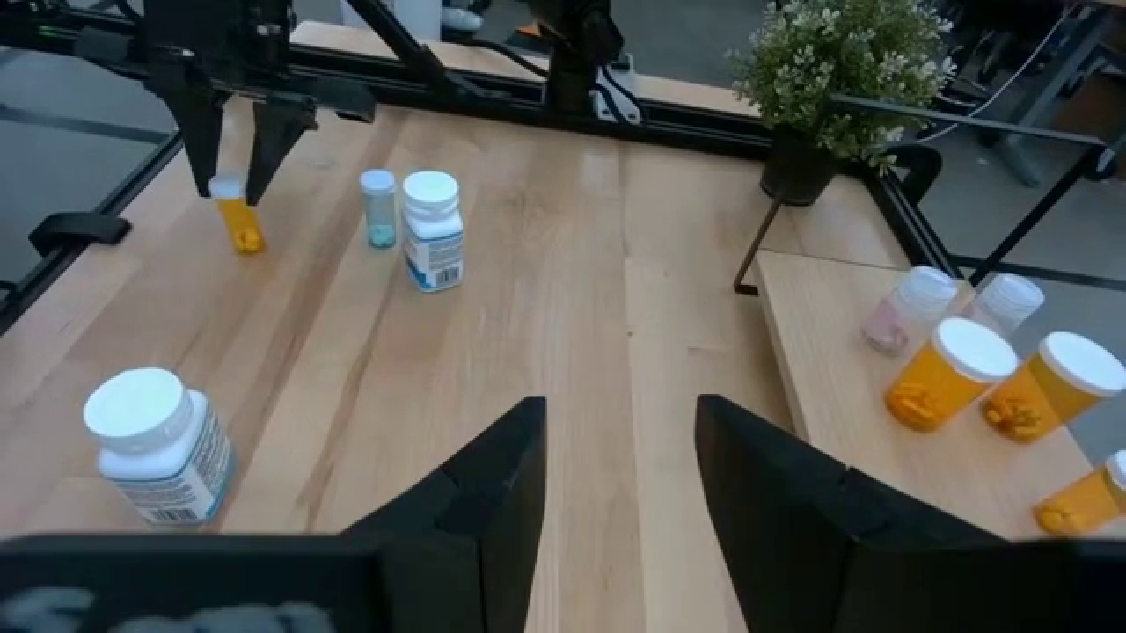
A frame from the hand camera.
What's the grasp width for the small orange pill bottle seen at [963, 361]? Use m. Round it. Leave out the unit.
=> 0.04
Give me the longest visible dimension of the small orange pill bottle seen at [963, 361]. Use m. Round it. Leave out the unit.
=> 0.08
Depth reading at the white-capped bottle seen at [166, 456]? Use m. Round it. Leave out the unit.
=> 0.27
